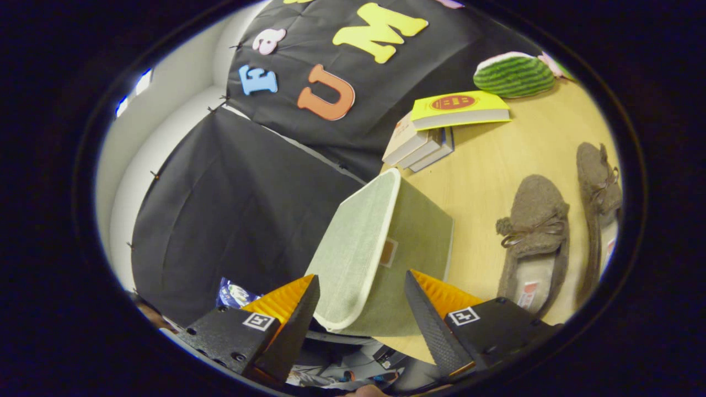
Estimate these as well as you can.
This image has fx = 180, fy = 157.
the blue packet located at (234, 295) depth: 621 mm.
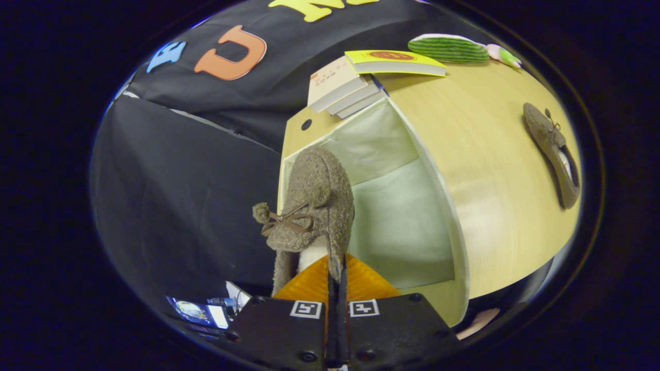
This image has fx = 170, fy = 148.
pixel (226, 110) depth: 640 mm.
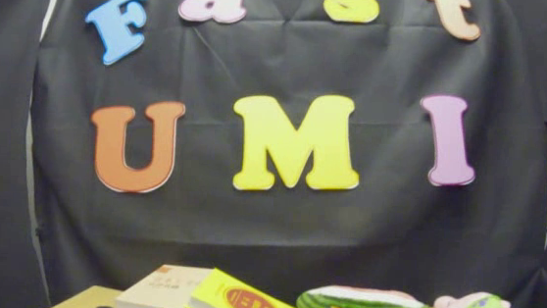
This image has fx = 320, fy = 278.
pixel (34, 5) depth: 948 mm.
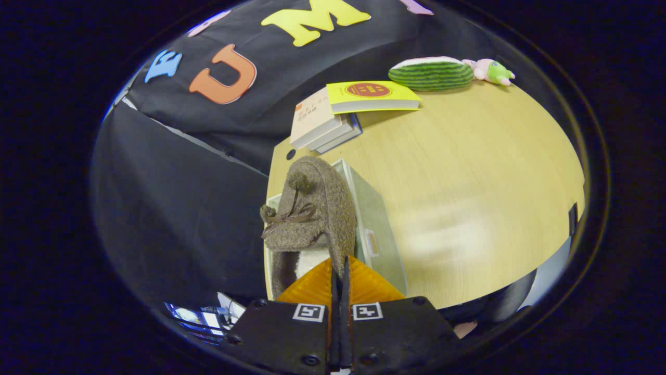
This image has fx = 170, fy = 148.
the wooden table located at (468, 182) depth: 279 mm.
